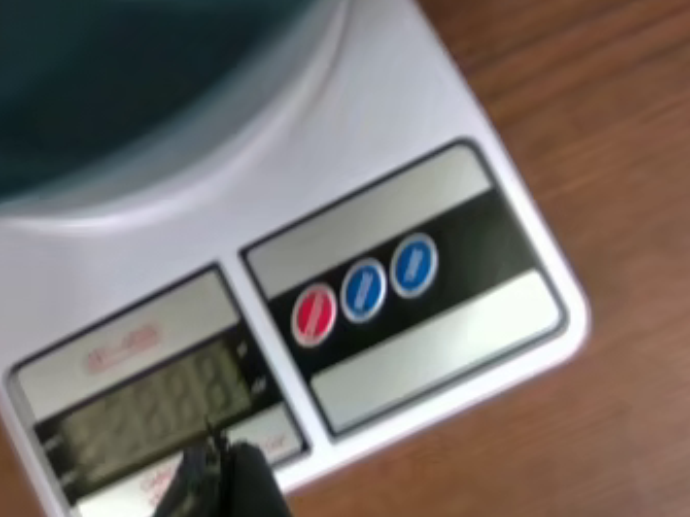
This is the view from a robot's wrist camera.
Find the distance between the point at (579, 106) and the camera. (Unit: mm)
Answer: 203
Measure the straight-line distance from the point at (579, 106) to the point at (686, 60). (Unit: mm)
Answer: 32
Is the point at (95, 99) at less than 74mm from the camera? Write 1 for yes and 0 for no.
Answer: 0
